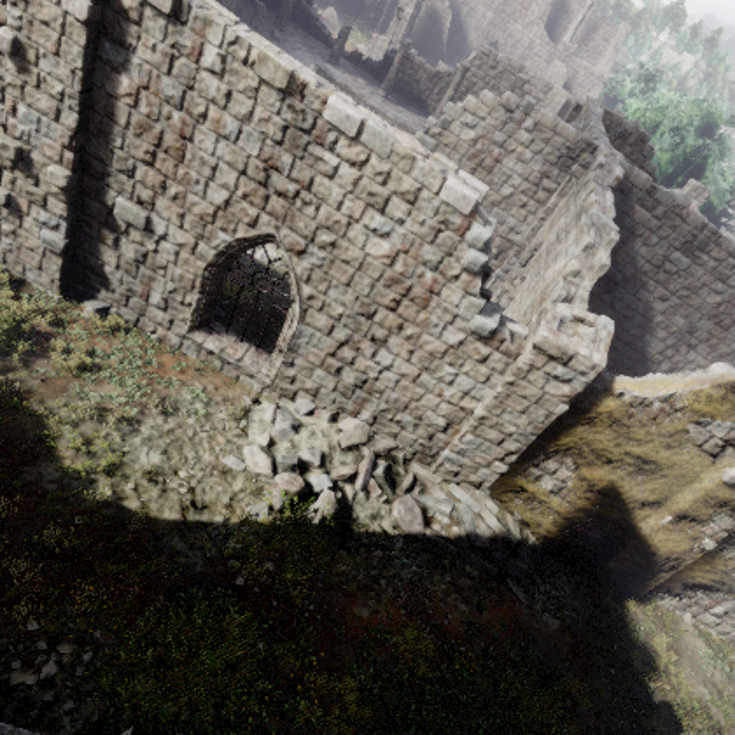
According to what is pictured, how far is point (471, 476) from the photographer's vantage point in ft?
40.4

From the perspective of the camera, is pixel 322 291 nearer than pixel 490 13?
Yes

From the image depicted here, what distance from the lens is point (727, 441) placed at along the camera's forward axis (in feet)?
32.9

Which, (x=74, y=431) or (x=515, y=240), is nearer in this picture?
(x=74, y=431)

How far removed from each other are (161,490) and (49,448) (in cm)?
188

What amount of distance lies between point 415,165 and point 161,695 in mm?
8660

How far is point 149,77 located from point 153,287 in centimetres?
402

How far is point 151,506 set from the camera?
9.99m

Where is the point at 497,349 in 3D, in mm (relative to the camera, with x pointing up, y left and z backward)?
(349, -2544, -10554)

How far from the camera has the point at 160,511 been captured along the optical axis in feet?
32.7

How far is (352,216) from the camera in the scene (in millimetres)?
10142

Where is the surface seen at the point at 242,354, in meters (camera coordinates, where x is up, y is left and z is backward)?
(0.27, 2.66, -12.83)

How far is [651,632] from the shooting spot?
1223 cm

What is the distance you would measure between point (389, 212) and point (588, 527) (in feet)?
27.2

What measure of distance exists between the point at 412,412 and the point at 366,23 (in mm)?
61814

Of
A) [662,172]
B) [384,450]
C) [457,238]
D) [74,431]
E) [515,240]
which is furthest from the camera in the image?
[662,172]

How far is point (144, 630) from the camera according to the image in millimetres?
8307

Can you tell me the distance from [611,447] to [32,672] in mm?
10026

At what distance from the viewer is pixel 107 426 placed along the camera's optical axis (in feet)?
35.5

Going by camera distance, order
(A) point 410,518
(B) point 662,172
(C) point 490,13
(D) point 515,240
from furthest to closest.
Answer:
(C) point 490,13, (B) point 662,172, (D) point 515,240, (A) point 410,518

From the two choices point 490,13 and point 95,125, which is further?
point 490,13

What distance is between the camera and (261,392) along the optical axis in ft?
43.0

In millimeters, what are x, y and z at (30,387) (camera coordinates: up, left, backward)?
(-387, 5901, -10906)
